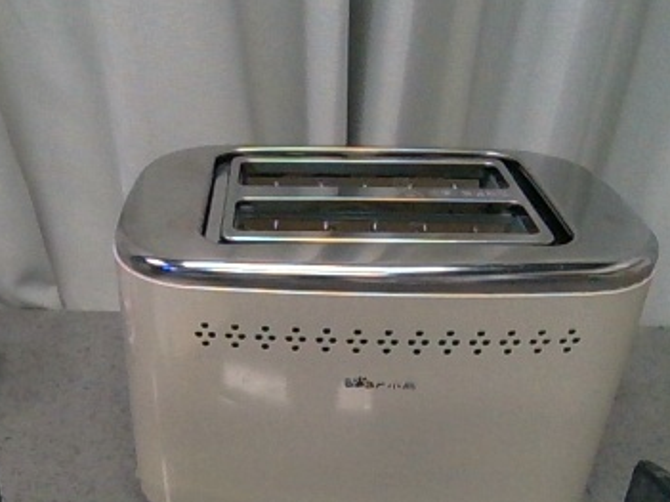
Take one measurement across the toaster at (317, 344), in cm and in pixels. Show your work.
Real size ~ 23.2 cm
Edges: (126, 340), (626, 353)
Apparent size = sqrt((626 - 126)**2 + (353 - 340)**2) = 500 px
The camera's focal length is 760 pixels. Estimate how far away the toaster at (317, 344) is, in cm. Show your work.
Distance from the camera = focal length * real size / apparent size = 760 * 23.2 / 500 = 35.3 cm
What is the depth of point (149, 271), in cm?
33.2
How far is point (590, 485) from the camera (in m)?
0.458
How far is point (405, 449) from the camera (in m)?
0.370
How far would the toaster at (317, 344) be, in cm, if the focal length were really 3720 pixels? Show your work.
Distance from the camera = focal length * real size / apparent size = 3720 * 23.2 / 500 = 172.6 cm
